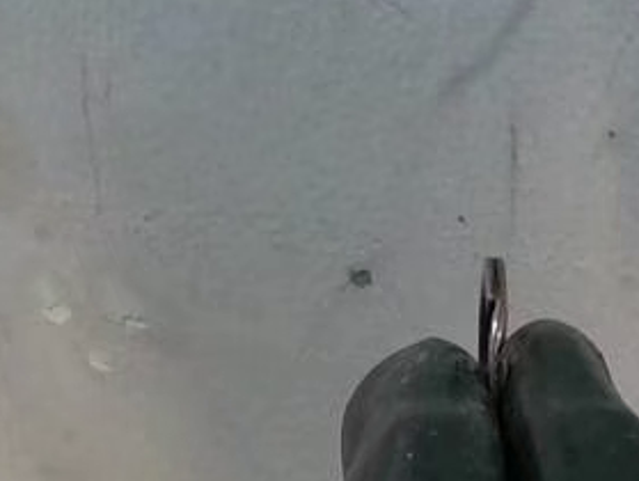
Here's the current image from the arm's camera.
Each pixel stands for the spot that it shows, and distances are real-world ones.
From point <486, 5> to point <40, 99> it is 0.17 m.
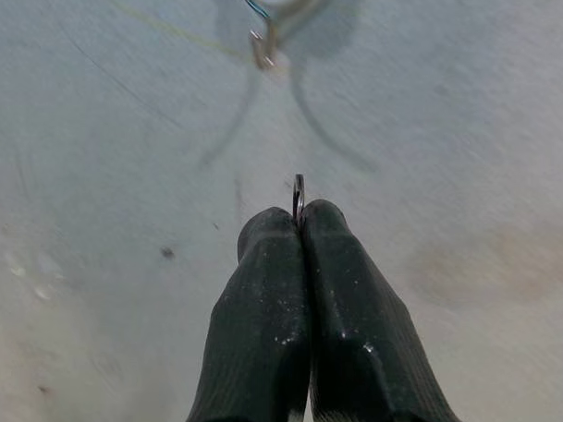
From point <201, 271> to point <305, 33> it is 0.14 m.
